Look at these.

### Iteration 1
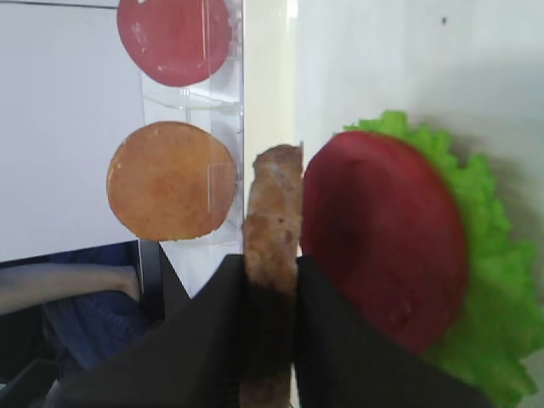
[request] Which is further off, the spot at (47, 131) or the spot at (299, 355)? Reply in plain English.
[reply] I think the spot at (47, 131).
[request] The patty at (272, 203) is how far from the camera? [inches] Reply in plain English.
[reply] Maybe 4.1 in.
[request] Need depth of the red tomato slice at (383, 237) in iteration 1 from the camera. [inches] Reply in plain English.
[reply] 5.5 in or so.
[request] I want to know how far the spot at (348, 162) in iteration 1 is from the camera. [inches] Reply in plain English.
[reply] Somewhere near 5.9 in.

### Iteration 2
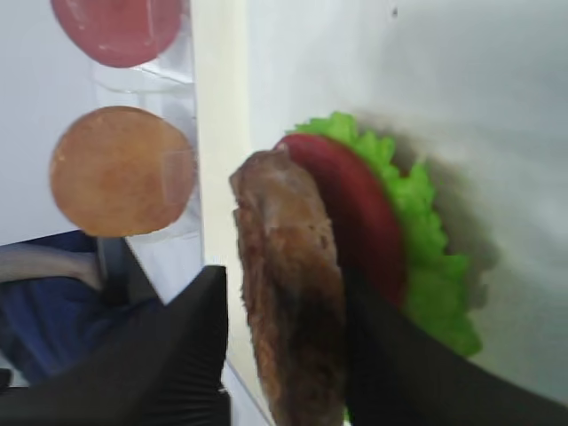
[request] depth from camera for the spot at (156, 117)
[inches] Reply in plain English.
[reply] Around 12.1 in.
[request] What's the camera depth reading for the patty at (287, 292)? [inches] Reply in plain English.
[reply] The camera is 4.1 in from the patty at (287, 292).
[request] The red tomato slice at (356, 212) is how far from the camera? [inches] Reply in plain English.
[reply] Estimated at 5.0 in.
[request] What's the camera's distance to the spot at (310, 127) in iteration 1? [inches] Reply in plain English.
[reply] It's about 8.9 in away.

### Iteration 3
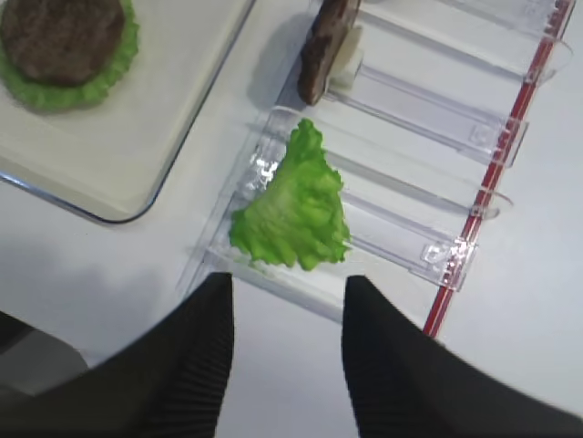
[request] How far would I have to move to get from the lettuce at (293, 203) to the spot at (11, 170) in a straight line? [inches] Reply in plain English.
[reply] ~9.2 in
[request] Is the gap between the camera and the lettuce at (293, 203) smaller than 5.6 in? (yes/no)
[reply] No.
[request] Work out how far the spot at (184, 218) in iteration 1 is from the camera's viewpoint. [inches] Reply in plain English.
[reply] 12.7 in from the camera.
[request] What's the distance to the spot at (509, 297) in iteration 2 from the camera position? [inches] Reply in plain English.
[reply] Maybe 4.9 in.
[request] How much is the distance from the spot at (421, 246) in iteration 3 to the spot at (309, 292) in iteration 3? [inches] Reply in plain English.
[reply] I get 3.6 in.
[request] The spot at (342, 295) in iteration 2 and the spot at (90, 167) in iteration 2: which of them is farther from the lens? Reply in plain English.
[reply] That would be the spot at (90, 167) in iteration 2.
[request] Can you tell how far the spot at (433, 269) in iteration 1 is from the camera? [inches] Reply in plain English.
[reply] 4.9 in from the camera.
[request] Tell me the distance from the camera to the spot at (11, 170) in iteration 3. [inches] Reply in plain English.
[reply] I'd estimate 13.8 in.
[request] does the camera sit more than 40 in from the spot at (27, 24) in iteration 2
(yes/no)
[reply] No.
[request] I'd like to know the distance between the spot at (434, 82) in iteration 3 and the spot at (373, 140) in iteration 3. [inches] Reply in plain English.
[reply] Approximately 2.7 in.
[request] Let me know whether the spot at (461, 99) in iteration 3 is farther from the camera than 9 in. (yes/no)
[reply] Yes.
